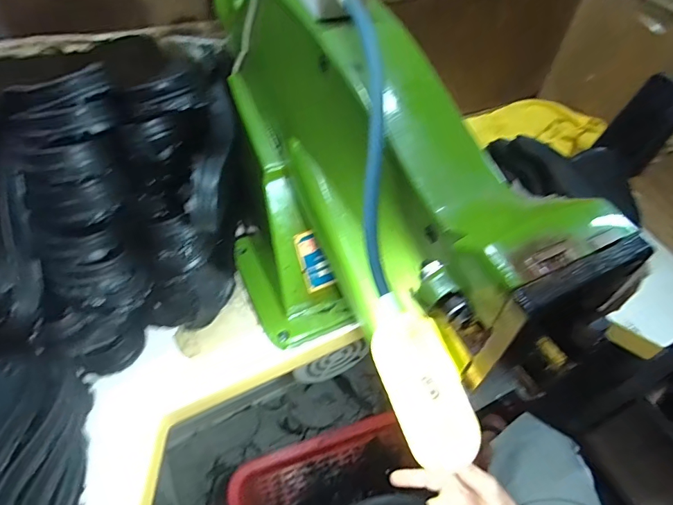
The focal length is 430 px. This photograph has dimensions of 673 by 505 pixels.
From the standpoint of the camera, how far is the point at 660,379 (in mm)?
770

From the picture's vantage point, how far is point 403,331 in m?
0.216

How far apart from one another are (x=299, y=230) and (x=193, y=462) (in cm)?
92.2

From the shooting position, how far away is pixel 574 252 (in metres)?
0.171

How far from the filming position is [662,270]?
2.095 ft

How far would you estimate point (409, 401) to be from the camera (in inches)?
8.29

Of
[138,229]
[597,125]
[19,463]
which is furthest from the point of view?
[597,125]

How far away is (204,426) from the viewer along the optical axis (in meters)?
1.072

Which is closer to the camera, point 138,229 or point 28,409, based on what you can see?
point 28,409

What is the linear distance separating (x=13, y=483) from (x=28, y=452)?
0.023 m

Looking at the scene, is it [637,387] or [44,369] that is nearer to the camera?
[44,369]

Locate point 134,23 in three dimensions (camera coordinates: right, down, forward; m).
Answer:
(-0.250, -0.284, 0.542)

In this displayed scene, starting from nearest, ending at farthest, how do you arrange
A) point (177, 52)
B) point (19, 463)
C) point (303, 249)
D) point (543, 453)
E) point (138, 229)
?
point (19, 463) → point (138, 229) → point (303, 249) → point (177, 52) → point (543, 453)

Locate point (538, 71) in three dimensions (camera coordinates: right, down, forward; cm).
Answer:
(45.3, -40.4, 92.9)

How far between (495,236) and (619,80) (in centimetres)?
98.3

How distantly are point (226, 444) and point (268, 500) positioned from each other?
22.8 cm

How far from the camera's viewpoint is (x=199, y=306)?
50.5 cm

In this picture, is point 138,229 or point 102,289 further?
point 138,229

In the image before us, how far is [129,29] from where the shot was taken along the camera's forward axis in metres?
0.541

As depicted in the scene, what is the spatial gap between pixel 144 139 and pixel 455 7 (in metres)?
0.627

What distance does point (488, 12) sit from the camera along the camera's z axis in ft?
2.529

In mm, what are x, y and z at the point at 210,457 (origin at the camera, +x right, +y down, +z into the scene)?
(-336, 549, 1161)

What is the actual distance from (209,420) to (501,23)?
3.614 feet
